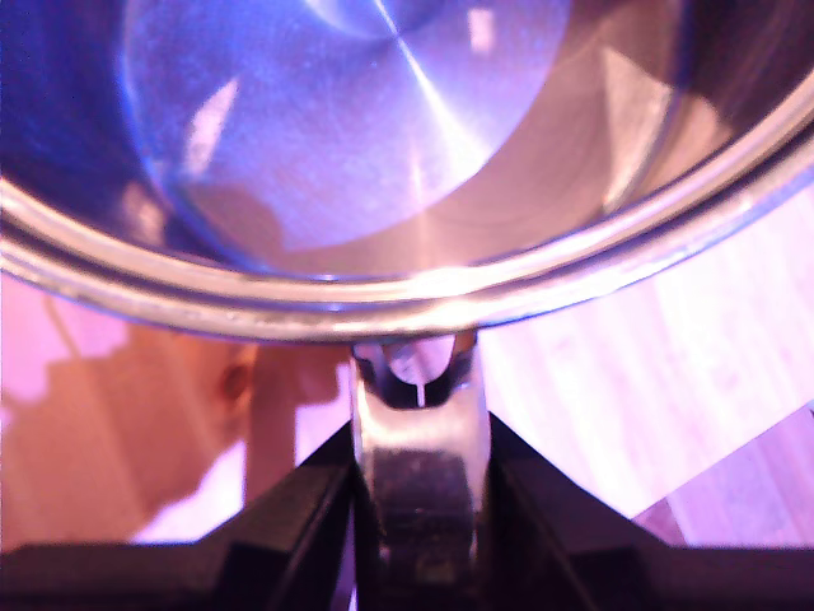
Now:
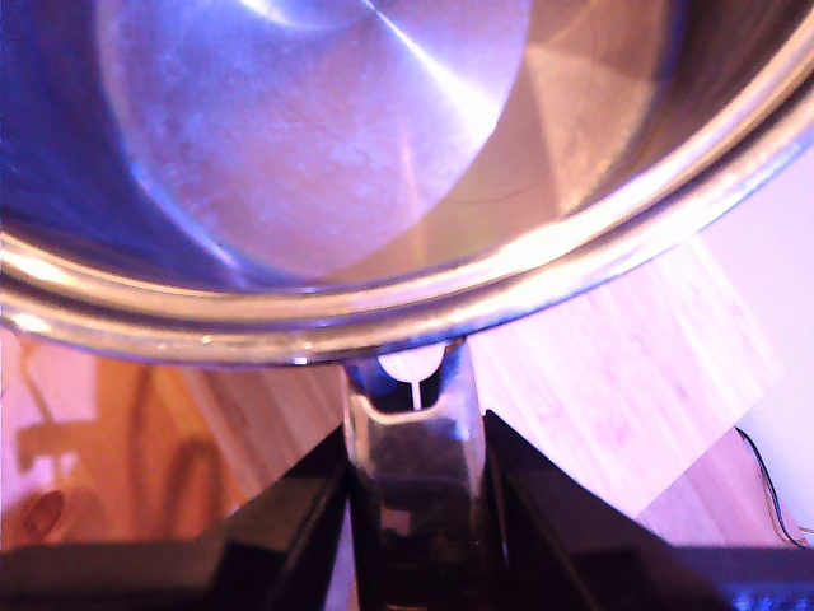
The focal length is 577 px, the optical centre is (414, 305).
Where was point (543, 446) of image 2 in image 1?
[662, 380]
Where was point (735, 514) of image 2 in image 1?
[797, 483]
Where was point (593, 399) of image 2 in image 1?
[709, 349]
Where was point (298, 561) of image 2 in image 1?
on the gripper
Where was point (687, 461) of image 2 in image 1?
[782, 414]
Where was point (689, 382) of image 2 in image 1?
[795, 348]
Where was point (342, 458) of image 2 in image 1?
on the gripper
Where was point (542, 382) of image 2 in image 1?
[668, 328]
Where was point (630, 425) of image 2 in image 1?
[737, 376]
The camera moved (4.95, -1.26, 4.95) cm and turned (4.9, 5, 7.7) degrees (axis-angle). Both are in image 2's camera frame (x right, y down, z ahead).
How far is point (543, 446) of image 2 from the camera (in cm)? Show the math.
Same point in image 1: (662, 380)
Lens distortion: small
Without the rotation = (662, 380) rotated by (-4.9, -5, -7.7) degrees = (618, 397)
Parallax in x = 618 - 543 = 75 px
Pixels from centre = 618 - 414 = 204 px
Depth = (focal length * move right - pixels from centre * move ahead) / parallax = (577 * 4.95 - 204 * 4.95) / 75 = (2856.15 - 1009.8) / 75 = 1846.35 / 75 = 24.6 cm
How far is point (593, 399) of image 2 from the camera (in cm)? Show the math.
Same point in image 1: (709, 349)
Lens distortion: small
Without the rotation = (709, 349) rotated by (-4.9, -5, -7.7) degrees = (656, 361)
Parallax in x = 656 - 593 = 63 px
Pixels from centre = 656 - 414 = 242 px
Depth = (focal length * move right - pixels from centre * move ahead) / parallax = (577 * 4.95 - 242 * 4.95) / 63 = (2856.15 - 1197.9) / 63 = 1658.25 / 63 = 26.3 cm
